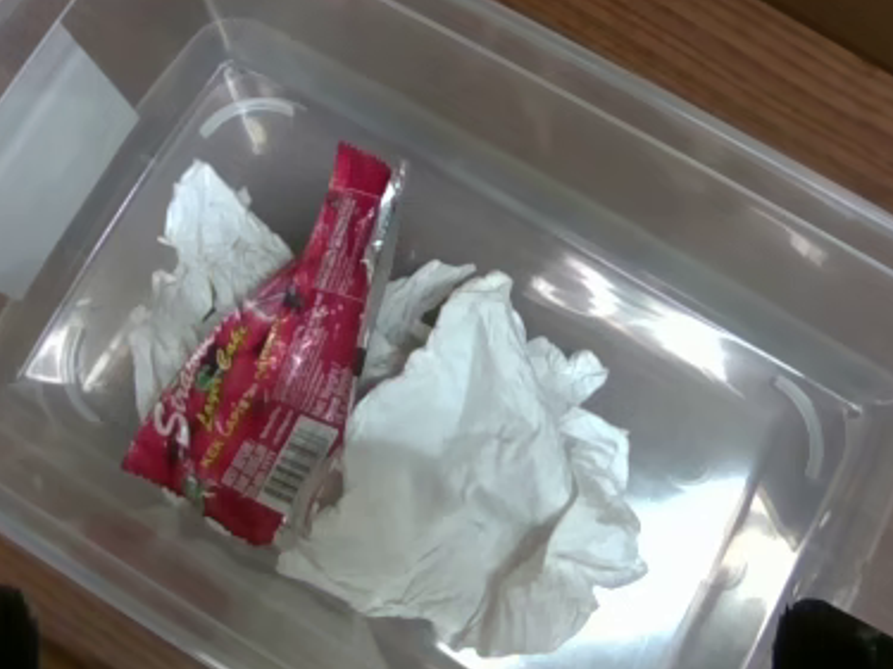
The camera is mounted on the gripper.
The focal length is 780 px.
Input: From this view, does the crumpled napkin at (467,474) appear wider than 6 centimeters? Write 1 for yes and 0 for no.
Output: 1
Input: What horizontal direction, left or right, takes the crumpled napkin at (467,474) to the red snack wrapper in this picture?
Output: left
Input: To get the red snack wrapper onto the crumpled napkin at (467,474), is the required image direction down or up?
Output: down
